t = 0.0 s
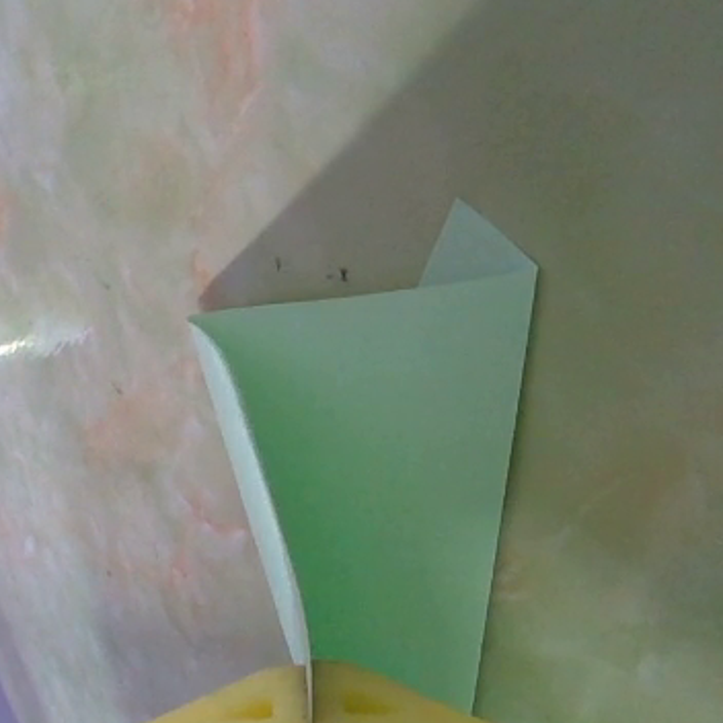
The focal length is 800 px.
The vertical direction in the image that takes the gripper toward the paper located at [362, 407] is up.
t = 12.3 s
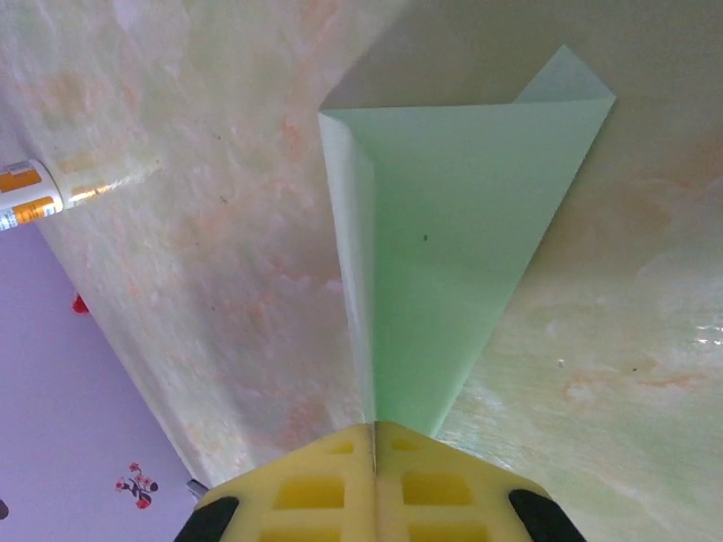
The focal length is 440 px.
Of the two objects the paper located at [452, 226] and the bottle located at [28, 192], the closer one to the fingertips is the paper.
